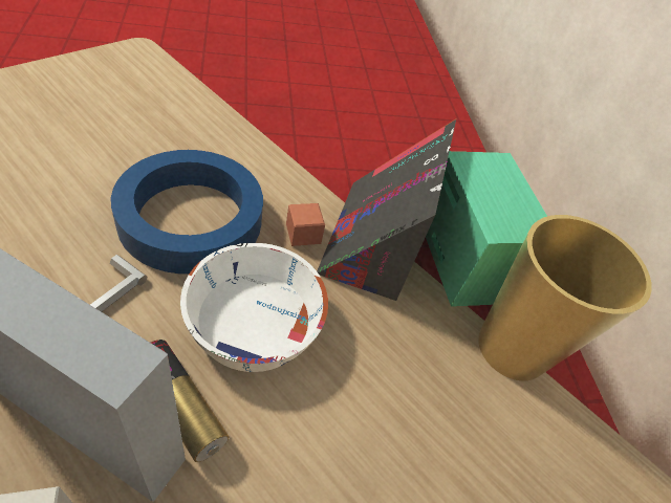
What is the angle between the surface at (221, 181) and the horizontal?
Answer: 90°
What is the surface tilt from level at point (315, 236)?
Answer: 90°
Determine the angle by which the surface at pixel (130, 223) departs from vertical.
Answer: 90°
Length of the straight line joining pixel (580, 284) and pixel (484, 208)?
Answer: 78 mm
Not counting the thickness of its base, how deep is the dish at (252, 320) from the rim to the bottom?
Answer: 23 mm
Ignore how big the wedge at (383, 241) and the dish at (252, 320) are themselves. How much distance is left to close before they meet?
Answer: 21 mm
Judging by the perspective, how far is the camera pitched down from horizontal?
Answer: 48°
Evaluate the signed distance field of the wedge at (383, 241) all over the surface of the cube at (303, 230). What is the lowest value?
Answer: 5 mm
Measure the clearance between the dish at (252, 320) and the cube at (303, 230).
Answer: 26 mm
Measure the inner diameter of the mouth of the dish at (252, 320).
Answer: 85 mm
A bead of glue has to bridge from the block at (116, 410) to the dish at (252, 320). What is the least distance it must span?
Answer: 47 mm
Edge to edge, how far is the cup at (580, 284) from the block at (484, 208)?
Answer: 5 mm
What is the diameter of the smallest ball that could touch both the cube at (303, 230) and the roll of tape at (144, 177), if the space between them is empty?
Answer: 19 mm
